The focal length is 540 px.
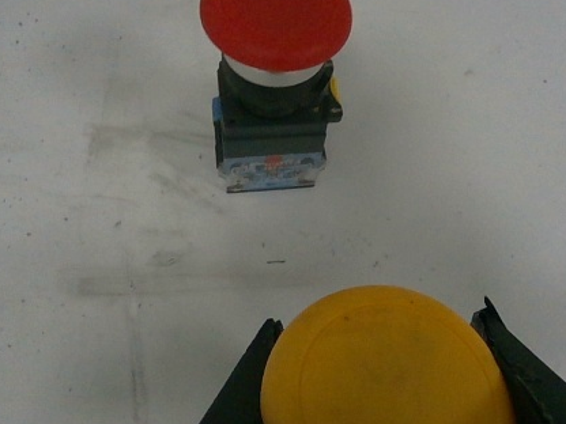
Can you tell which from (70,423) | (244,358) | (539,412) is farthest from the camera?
(70,423)

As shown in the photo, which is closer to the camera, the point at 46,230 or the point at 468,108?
the point at 46,230

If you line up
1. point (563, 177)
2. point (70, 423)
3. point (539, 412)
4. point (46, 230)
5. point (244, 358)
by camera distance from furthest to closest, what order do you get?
point (563, 177), point (46, 230), point (70, 423), point (244, 358), point (539, 412)

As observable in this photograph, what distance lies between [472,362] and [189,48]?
181 mm

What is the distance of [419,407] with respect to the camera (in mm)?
72

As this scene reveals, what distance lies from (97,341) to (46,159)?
0.069 m

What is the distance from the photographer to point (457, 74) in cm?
22.6

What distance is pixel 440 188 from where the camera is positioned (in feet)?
0.663

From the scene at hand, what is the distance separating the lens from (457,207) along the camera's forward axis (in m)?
0.199

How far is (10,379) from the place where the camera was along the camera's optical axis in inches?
6.51

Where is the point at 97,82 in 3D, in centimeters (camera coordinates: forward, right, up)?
(21.1, -7.1, 5.0)

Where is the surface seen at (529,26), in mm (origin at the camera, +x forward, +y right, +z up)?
(241, 113, 85)

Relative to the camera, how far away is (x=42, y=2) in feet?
0.741

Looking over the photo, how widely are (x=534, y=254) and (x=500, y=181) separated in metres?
0.031

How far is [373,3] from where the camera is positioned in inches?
9.38

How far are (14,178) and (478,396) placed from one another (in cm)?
17.3

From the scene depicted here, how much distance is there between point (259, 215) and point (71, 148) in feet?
0.238

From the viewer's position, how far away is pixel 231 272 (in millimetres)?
183

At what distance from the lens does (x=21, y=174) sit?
193mm

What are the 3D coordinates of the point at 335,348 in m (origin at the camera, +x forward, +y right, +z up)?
(0.076, 0.007, -0.019)

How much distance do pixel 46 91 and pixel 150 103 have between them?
0.039 m

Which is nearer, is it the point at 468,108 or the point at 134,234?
the point at 134,234

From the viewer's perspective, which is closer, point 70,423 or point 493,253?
point 70,423
